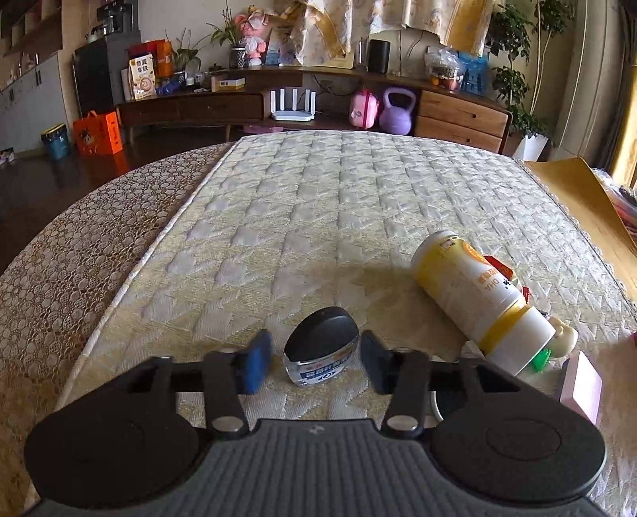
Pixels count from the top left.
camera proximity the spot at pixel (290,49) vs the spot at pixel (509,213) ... the spot at pixel (509,213)
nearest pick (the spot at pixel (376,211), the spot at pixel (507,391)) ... the spot at pixel (507,391)
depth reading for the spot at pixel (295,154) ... 38.2 cm
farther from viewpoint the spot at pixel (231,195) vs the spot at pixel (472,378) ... the spot at pixel (231,195)
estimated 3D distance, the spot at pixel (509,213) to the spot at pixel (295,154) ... 29.0 cm
